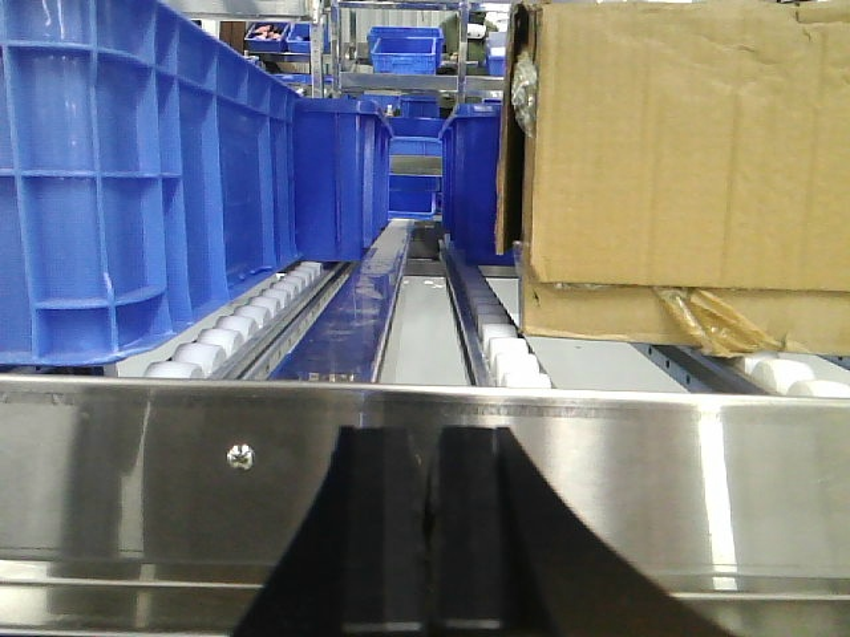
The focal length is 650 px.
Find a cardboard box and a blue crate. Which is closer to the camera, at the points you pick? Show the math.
Cardboard box: pixel (683, 166), depth ≈ 36.2 cm
Blue crate: pixel (340, 140), depth ≈ 69.5 cm
Compare the depths: 36.2 < 69.5
Answer: cardboard box
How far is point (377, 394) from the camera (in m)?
0.218
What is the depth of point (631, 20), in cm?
35.4
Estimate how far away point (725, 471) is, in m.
0.224
